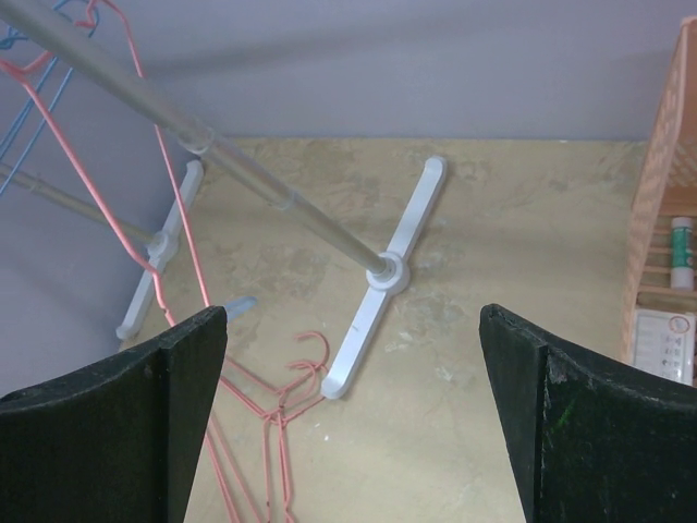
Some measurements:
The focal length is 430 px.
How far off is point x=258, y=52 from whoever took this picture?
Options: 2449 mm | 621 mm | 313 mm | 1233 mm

621 mm

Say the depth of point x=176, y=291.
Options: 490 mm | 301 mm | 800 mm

800 mm

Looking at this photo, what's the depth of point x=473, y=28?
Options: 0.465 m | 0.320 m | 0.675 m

0.465 m

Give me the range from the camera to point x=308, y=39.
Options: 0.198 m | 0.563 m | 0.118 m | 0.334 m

0.563 m

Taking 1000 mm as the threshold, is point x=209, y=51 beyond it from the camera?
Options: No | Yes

No

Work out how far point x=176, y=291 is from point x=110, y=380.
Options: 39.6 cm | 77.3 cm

77.3 cm

